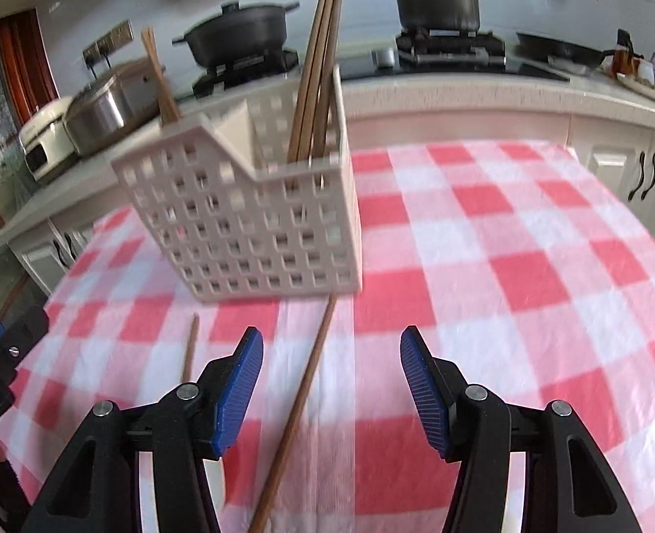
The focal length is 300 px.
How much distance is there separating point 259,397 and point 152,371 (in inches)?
3.97

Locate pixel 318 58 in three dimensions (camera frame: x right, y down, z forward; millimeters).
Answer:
(-6, -138, 167)

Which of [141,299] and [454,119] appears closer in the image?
[141,299]

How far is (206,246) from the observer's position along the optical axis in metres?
0.194

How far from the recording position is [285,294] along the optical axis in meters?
0.224

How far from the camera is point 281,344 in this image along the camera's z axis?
203mm

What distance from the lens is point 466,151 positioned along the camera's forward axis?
36.0cm

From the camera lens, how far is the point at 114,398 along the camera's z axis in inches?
7.34

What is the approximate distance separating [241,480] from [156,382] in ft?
0.347

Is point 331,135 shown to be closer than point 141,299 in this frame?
Yes

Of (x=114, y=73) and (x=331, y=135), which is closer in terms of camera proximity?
(x=331, y=135)

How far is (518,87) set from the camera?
0.304 m

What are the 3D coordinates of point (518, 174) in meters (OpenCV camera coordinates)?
(0.231, -0.111, 0.301)

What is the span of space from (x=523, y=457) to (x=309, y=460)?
118mm

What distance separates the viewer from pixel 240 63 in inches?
19.93

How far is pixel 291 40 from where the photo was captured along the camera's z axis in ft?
2.396

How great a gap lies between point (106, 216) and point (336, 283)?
532 millimetres

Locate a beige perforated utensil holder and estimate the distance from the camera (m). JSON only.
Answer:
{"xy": [246, 226], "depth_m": 0.180}
